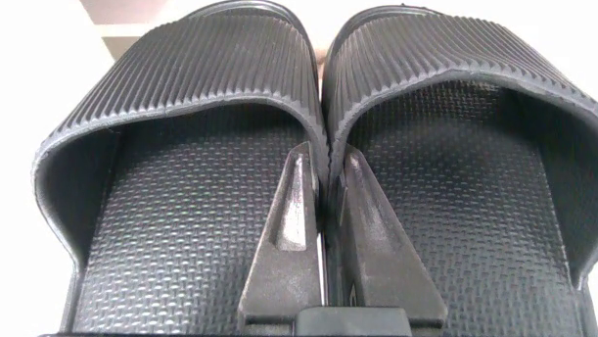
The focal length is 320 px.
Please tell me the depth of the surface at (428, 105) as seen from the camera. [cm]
around 22.9 cm
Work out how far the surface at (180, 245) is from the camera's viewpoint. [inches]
around 6.0 in
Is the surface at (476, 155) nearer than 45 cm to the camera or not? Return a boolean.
true
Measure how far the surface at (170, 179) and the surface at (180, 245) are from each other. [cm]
around 7.0 cm
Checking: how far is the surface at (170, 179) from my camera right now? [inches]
around 8.3 in
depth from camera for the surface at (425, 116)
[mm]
around 227 mm
